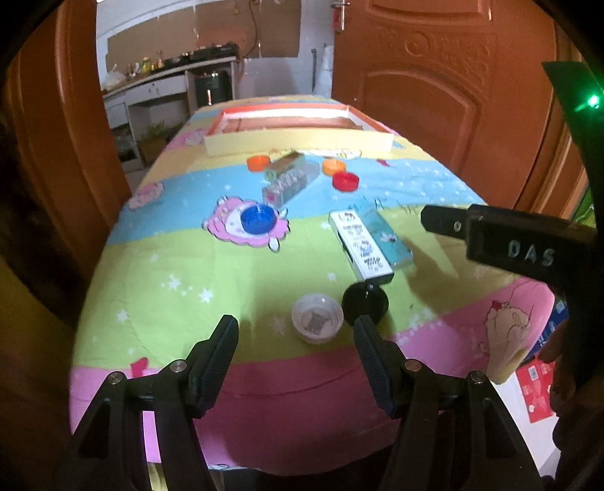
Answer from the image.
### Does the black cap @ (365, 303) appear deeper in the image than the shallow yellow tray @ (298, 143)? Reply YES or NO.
NO.

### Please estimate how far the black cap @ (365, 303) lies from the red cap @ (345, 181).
In the real scene, the black cap @ (365, 303) and the red cap @ (345, 181) are separated by 16 centimeters, point to point.

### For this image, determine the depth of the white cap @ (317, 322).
The camera sees the white cap @ (317, 322) at a depth of 14 centimeters.

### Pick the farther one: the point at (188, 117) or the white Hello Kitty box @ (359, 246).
Between the point at (188, 117) and the white Hello Kitty box @ (359, 246), the one lying at greater depth is the point at (188, 117).

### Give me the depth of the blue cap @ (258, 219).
The blue cap @ (258, 219) has a depth from the camera of 20 centimeters.

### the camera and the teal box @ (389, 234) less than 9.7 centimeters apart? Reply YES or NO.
NO.

